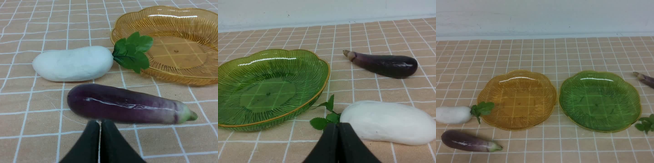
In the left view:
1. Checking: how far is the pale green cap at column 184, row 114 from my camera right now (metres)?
The depth is 0.260m.
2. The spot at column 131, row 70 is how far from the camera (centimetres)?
Close to 35.4cm.
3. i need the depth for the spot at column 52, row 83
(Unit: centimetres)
The depth is 32.2cm.
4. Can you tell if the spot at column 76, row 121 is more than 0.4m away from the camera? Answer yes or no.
No
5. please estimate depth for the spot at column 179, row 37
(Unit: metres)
0.439m or so.
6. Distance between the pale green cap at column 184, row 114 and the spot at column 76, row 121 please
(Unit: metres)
About 0.137m apart.
